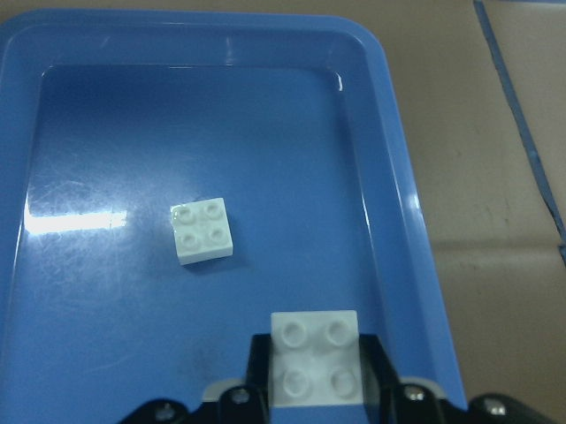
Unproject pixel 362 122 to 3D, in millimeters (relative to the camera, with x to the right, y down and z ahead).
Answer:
(54, -63, 290)

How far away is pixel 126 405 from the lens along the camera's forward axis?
21.8cm

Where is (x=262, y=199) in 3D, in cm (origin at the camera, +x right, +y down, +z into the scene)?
(-1.5, -0.9, 27.3)

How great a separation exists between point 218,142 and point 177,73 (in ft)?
0.213

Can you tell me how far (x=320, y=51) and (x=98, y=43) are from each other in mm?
158

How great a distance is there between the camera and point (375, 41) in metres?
0.297

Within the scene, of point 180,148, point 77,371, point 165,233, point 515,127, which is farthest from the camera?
point 515,127

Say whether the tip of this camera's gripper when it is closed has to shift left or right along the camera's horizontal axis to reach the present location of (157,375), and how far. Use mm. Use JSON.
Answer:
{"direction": "left", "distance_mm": 81}

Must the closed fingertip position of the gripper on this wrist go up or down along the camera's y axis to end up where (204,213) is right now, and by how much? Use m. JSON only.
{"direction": "up", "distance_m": 0.057}

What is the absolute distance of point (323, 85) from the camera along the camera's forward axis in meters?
0.314

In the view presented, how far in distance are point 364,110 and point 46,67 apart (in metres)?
0.225

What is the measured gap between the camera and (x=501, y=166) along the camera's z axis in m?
0.310

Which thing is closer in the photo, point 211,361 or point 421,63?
point 211,361

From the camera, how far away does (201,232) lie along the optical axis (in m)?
0.237

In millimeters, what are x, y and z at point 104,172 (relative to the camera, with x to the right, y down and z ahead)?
(-116, -26, 266)

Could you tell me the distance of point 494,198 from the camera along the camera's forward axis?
0.299 m

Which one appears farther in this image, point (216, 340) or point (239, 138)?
point (239, 138)

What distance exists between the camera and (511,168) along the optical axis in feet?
1.020

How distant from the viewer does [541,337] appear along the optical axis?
10.37 inches

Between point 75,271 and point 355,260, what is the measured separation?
0.170m

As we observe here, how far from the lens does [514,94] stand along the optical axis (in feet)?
1.115

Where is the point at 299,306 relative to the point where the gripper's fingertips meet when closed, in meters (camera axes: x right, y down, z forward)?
(-0.003, 0.000, 0.089)

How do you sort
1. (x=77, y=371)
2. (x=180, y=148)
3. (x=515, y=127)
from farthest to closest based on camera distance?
(x=515, y=127)
(x=180, y=148)
(x=77, y=371)

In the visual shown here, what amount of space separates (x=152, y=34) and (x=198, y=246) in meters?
0.157

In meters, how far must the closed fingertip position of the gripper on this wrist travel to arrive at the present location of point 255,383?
0.044

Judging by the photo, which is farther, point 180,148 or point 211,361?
point 180,148

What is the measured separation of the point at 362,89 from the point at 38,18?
0.222 meters
